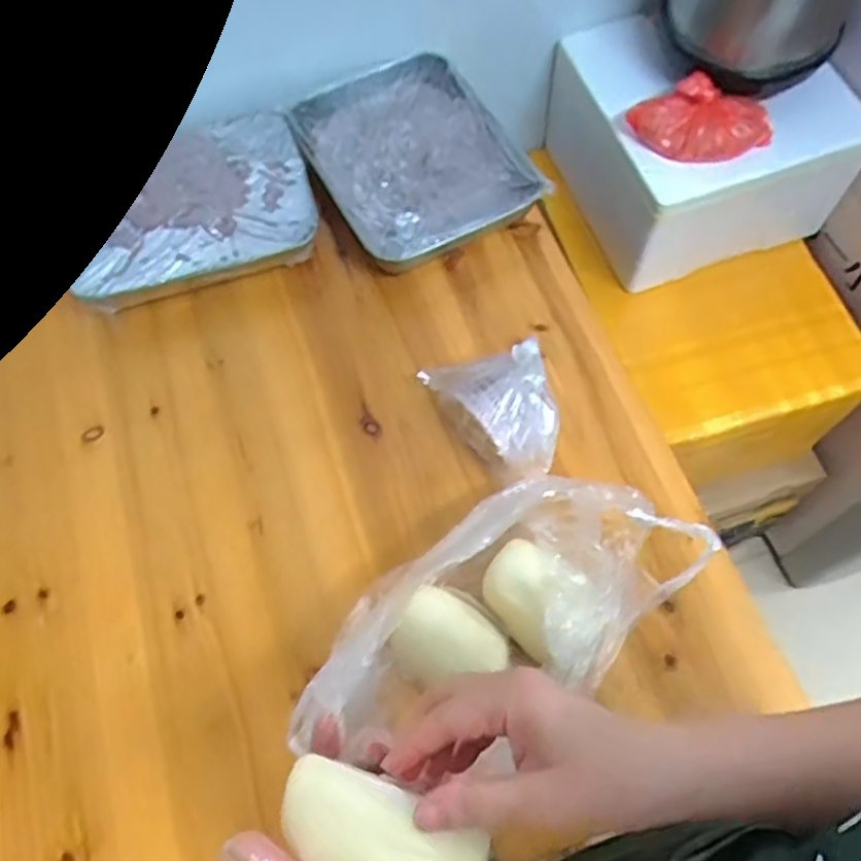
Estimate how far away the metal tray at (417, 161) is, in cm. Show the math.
Edges: (365, 72), (471, 236)
Real size: about 20.5 cm
Apparent size = sqrt((471 - 365)^2 + (236 - 72)^2) = 195 px
Focal length: about 740 px
Depth = focal length * real size / apparent size = 740 * 20.5 / 195 = 77.8 cm
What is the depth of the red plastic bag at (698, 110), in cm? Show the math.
Edges: (624, 118), (769, 119)
Real size: about 14.7 cm
Apparent size = sqrt((769 - 624)^2 + (119 - 118)^2) = 145 px
Depth = focal length * real size / apparent size = 740 * 14.7 / 145 = 75.0 cm
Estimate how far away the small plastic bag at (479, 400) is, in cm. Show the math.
Edges: (479, 359), (515, 480)
Real size: about 10.8 cm
Apparent size = sqrt((515 - 479)^2 + (480 - 359)^2) = 126 px
Depth = focal length * real size / apparent size = 740 * 10.8 / 126 = 63.4 cm
